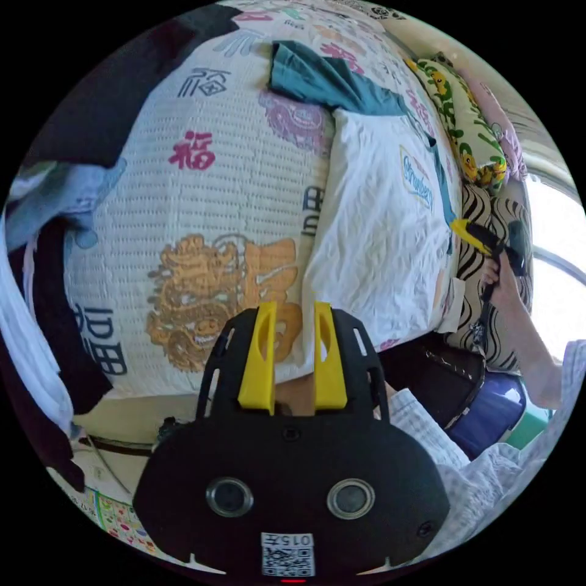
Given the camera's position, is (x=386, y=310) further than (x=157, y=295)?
Yes

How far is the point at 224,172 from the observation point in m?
0.131

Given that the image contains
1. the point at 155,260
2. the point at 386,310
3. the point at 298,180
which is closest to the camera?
the point at 155,260

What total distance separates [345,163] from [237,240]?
17.4 cm

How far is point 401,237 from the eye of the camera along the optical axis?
10.80 inches

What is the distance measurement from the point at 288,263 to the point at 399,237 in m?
0.226

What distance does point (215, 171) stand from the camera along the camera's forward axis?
0.126 m

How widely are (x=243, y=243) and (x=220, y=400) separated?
0.482 ft

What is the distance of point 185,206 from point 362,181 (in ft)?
0.751

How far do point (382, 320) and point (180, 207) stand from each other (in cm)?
35.6

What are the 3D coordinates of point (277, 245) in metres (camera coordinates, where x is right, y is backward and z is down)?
(-0.019, -0.183, -0.058)

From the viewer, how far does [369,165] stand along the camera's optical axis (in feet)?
0.653

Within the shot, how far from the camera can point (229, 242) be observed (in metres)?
0.159

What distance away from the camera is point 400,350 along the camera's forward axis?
2.318ft

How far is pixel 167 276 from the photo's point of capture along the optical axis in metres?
0.134

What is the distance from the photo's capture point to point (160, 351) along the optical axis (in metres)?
0.141

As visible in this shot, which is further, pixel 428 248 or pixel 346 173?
pixel 428 248

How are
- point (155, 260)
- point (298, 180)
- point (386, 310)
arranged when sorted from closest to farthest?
point (155, 260) → point (298, 180) → point (386, 310)

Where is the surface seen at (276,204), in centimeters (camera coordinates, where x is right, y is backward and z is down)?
(-2.0, -16.8, -10.1)

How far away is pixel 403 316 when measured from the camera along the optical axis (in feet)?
1.182

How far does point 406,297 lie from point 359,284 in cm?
18.0

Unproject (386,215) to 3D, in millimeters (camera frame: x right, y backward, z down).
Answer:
(150, -240, -136)
